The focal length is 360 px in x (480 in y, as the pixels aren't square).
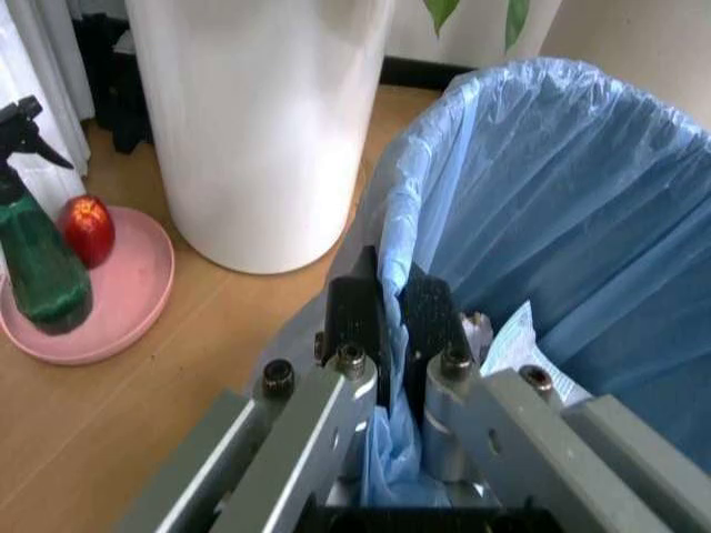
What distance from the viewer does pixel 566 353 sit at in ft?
0.839

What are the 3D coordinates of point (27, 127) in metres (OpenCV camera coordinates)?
(-0.343, -0.110, 0.372)

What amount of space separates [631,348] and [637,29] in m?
0.584

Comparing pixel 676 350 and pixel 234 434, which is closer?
pixel 234 434

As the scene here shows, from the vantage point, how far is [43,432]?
42.7 cm

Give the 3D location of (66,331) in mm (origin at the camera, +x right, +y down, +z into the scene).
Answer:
(-389, 65, 478)

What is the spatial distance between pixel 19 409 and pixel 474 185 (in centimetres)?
55.6

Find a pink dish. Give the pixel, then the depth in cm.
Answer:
(122, 312), 51.4 cm

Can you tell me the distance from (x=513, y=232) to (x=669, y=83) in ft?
1.966

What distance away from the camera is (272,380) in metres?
0.096

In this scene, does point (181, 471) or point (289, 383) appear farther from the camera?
point (289, 383)

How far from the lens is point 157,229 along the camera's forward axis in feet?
1.866

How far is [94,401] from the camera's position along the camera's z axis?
0.455m

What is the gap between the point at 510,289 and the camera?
0.251 m

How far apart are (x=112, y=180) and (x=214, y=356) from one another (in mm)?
340

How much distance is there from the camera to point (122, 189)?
2.087 ft

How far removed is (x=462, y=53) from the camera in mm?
1028

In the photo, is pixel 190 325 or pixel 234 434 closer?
pixel 234 434
